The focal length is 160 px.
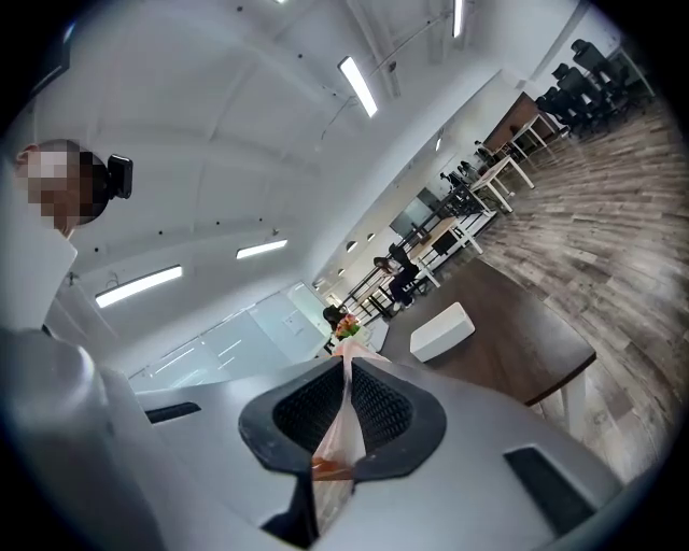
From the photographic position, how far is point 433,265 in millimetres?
3457

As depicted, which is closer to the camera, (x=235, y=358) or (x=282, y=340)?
(x=235, y=358)

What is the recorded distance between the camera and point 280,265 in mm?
4556

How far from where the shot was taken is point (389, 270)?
3.227m

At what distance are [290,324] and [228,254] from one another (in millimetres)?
2090

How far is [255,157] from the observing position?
213.6cm

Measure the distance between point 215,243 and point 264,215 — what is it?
3.968 ft

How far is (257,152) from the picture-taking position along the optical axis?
2087mm

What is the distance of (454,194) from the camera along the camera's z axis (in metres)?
2.841

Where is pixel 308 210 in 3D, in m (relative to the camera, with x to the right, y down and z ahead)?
(-1.031, -1.850, 4.223)

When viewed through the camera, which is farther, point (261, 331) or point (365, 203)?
point (365, 203)

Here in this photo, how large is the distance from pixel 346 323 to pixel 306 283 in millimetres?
4079

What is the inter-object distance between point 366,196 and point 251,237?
2.800 meters

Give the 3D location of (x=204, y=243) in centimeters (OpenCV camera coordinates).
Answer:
(-262.8, -62.7, 241.6)

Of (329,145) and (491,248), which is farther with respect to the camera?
(329,145)

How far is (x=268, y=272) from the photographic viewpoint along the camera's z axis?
417.8 centimetres

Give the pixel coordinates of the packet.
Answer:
(343, 414)

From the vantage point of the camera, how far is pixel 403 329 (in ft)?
2.731
